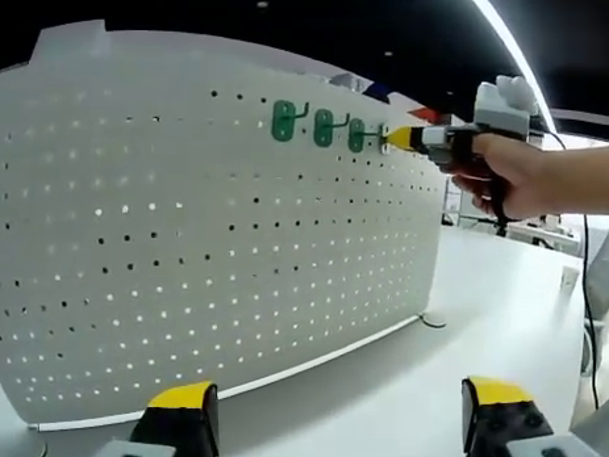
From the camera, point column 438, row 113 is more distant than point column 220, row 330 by 405.9 centimeters.
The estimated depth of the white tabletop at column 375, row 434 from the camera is 23.4 centimeters.
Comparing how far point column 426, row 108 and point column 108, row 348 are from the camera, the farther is point column 426, row 108.
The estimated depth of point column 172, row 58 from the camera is 20.0 centimeters.
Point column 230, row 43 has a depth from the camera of 241.0 centimeters.
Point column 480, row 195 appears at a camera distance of 28.6 centimeters.
